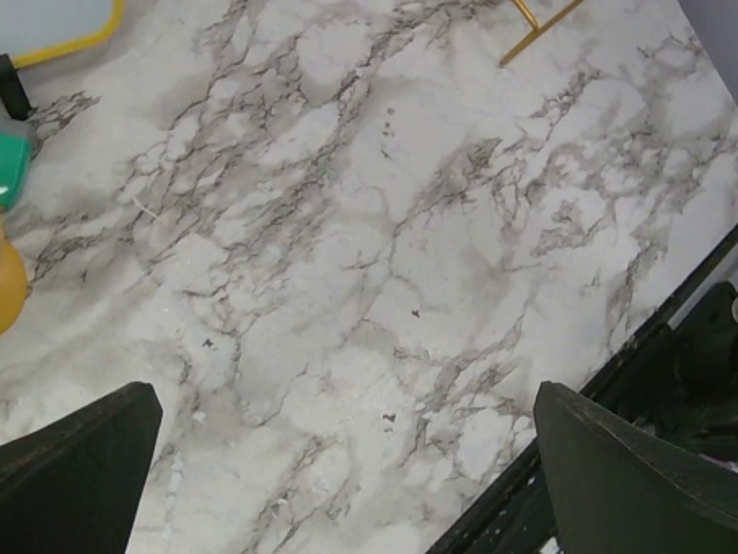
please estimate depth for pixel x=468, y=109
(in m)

0.530 meters

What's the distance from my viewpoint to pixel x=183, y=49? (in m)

0.441 meters

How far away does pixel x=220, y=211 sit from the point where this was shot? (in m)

0.430 meters

